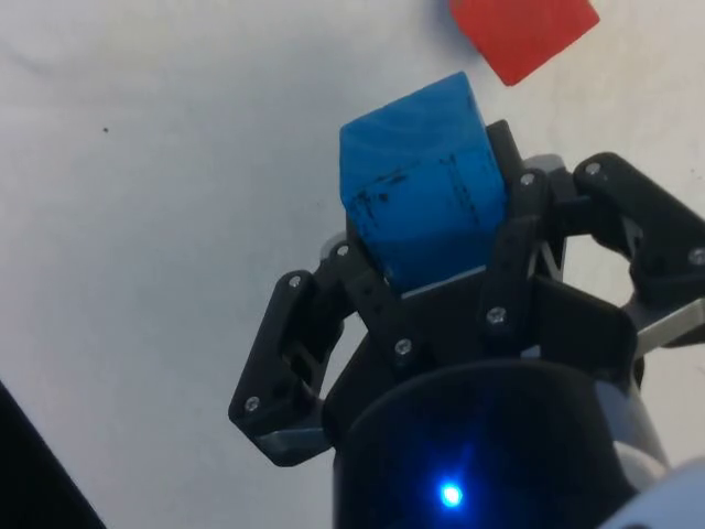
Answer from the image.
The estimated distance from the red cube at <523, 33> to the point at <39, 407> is 47 cm.
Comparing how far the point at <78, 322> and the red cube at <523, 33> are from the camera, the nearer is the red cube at <523, 33>.
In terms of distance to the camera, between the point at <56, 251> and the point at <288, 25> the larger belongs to the point at <56, 251>.
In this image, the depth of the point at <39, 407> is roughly 55 cm.
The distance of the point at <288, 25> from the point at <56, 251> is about 22 cm.
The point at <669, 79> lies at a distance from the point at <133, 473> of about 52 cm.
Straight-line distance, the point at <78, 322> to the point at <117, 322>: 3 cm.
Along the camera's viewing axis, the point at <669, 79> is 37 cm out.
